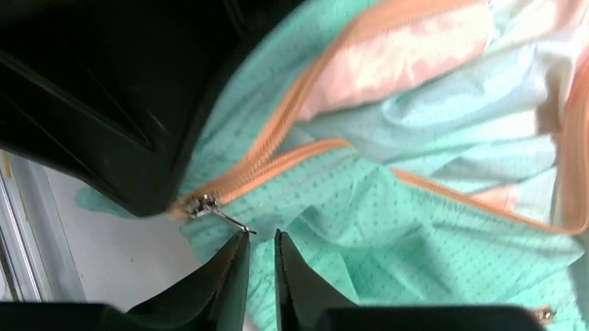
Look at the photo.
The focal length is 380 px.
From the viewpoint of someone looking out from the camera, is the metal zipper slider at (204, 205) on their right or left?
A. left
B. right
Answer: A.
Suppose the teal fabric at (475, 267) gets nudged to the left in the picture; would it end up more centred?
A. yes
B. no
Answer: A.
